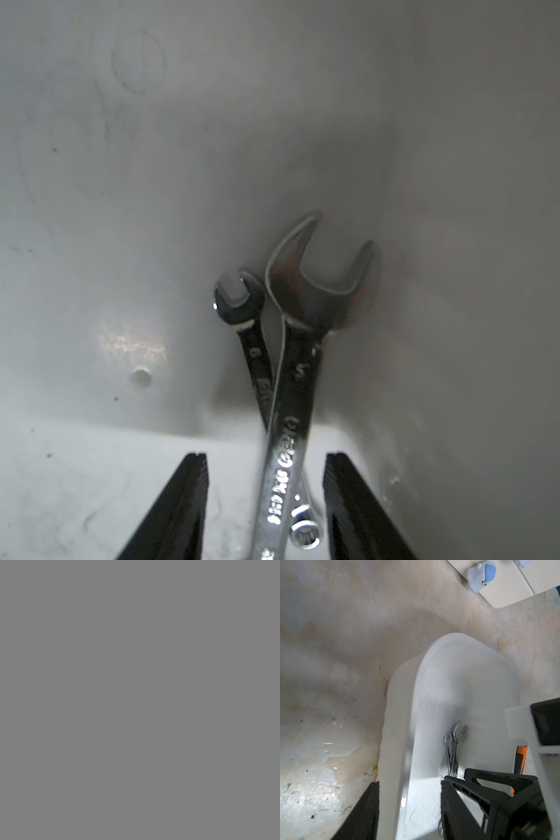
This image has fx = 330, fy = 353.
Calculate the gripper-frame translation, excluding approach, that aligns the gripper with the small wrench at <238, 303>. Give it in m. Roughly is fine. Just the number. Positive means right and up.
(0.00, 0.04)
